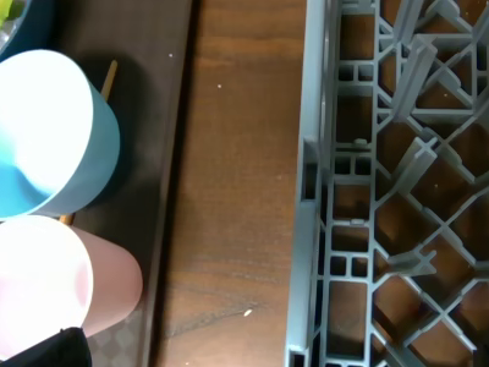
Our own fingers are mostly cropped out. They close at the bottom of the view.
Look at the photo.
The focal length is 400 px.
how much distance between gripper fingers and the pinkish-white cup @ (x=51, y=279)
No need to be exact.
22 centimetres

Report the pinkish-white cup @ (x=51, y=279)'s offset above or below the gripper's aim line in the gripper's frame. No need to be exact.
7 centimetres down

